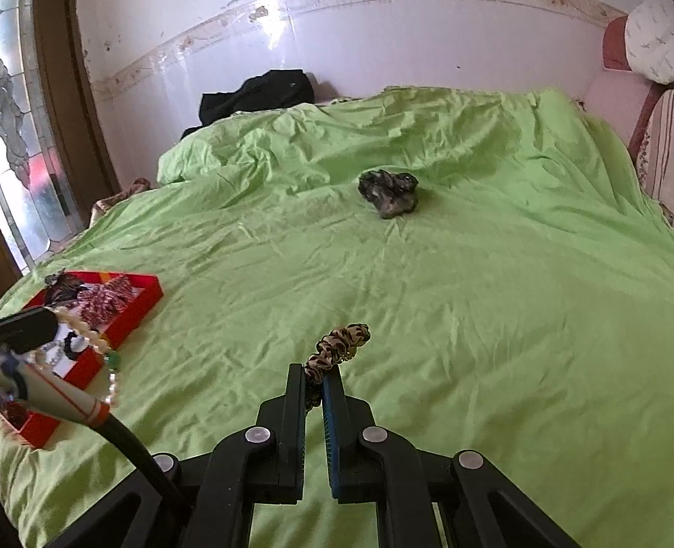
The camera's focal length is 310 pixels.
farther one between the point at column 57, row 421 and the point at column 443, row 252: The point at column 443, row 252.
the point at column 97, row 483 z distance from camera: 13.9 centimeters.
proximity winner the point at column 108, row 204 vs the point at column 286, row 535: The point at column 286, row 535.
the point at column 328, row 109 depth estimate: 59.5 centimeters.
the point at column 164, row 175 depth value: 75.3 centimeters.
